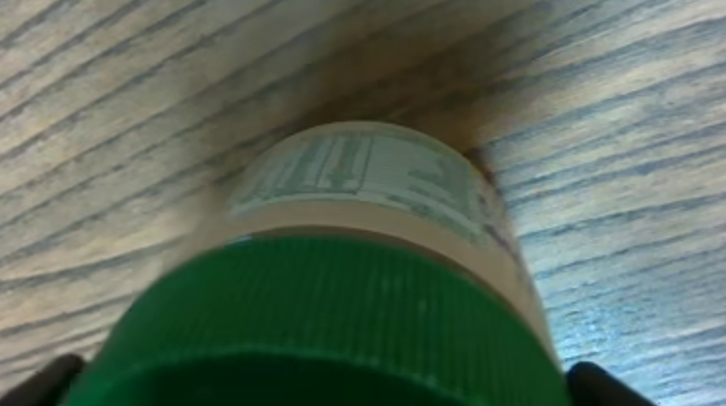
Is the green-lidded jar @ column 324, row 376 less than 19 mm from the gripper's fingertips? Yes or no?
No.
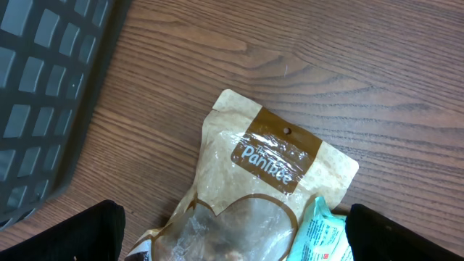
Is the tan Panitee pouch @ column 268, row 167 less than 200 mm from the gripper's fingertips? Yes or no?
Yes.
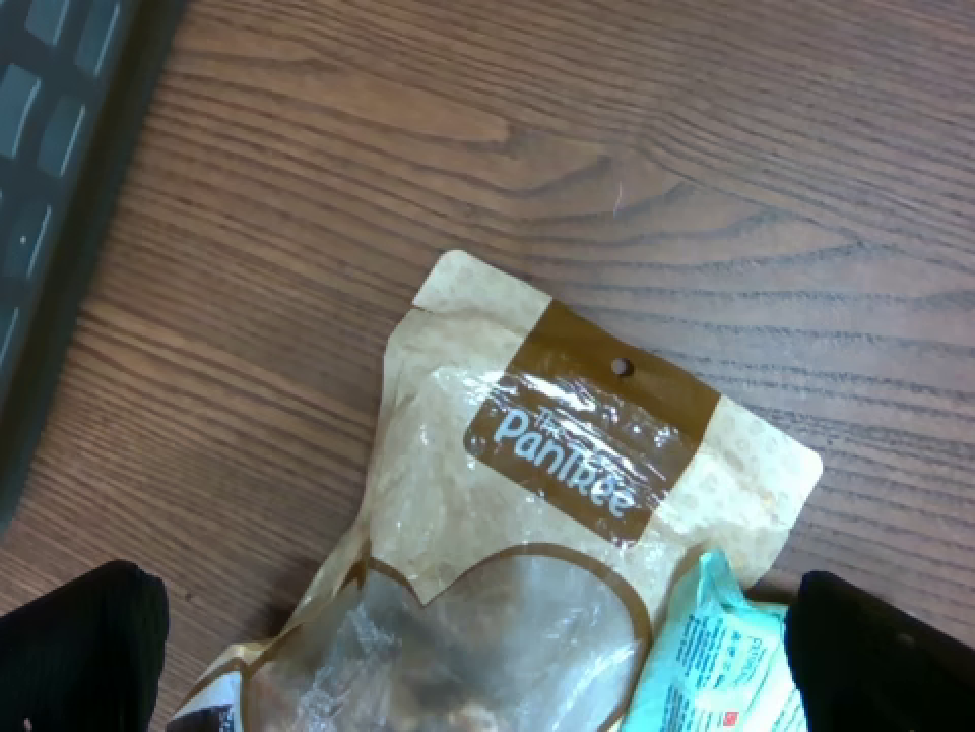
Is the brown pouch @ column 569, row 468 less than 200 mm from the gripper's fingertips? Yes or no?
Yes.
